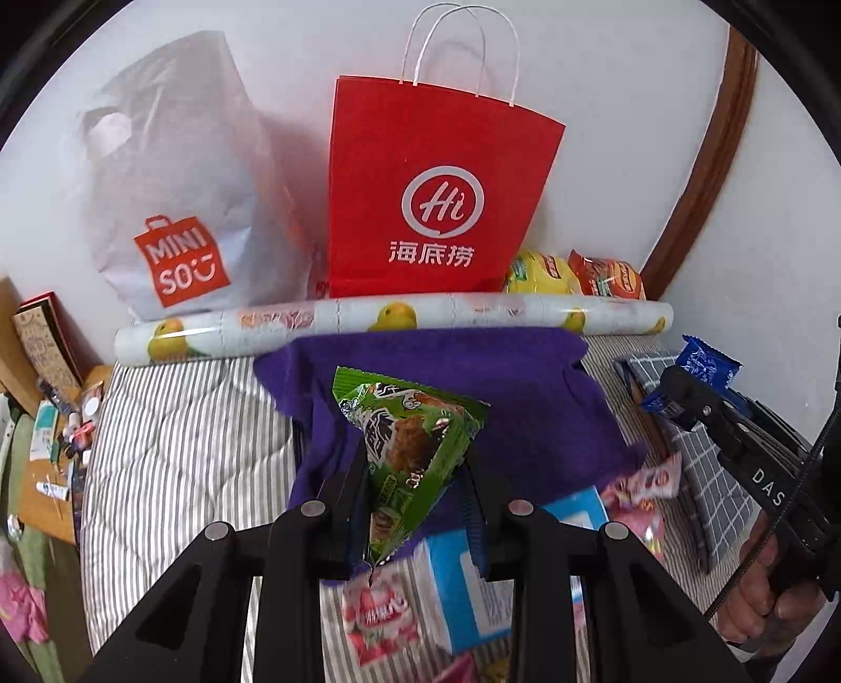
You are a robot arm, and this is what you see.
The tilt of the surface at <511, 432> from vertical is 88°.
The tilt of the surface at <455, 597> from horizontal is 5°.
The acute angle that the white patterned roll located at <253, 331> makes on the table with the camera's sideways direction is 14°.
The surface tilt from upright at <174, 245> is 11°.
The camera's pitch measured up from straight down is 44°.
